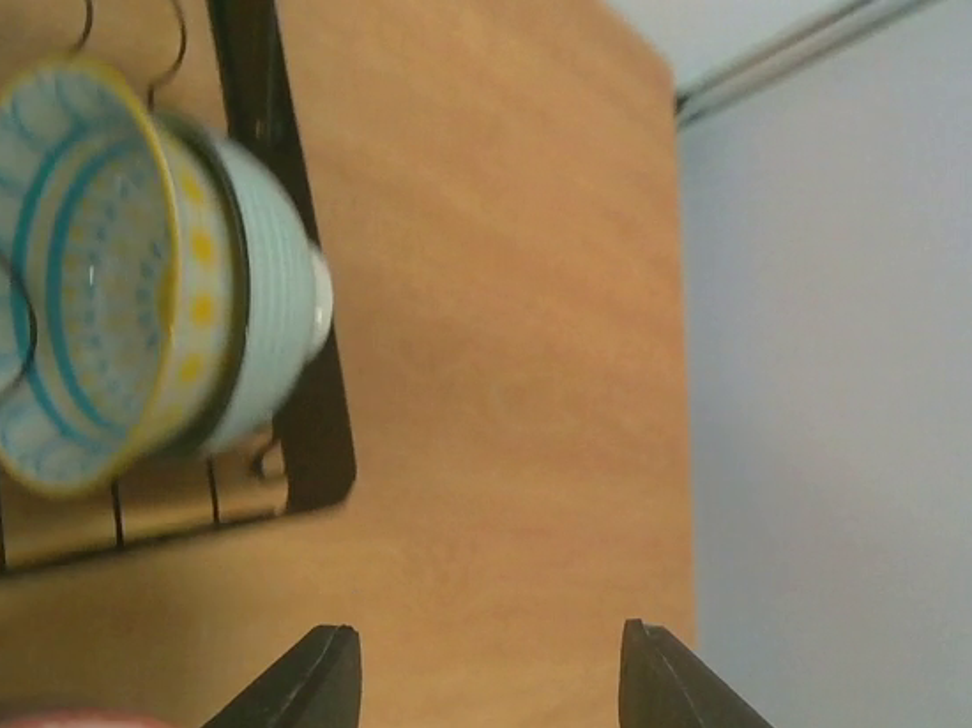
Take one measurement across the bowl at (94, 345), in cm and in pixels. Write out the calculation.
True size ≈ 11.7 cm
Opposite edges: (94, 62), (94, 486)
Size in pixels = 486 − 62 = 424 px
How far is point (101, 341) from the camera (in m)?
0.229
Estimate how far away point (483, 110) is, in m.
0.450
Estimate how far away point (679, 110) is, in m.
0.677
